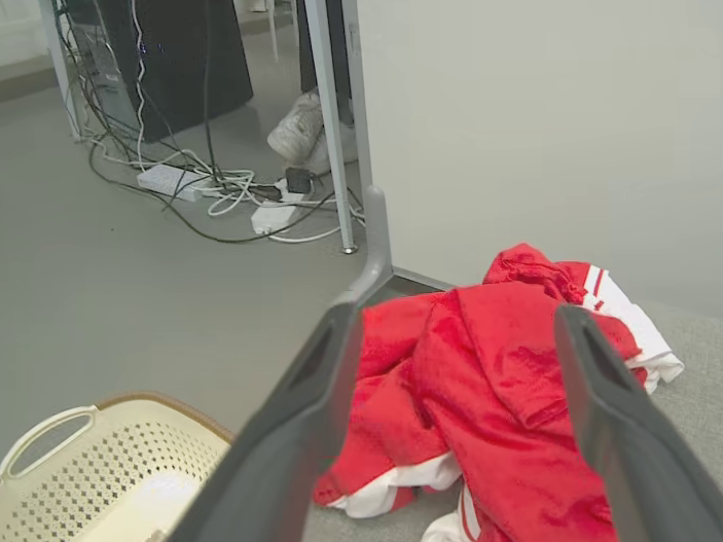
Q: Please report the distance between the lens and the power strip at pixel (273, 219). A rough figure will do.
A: 1.40m.
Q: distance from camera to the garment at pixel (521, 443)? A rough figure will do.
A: 0.25m.
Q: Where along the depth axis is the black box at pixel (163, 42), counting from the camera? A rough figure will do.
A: 1.92m.
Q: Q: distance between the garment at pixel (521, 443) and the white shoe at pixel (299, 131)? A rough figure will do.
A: 1.36m.
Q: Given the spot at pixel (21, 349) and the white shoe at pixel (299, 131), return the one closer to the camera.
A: The spot at pixel (21, 349).
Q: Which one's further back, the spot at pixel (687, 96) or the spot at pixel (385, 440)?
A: The spot at pixel (687, 96).
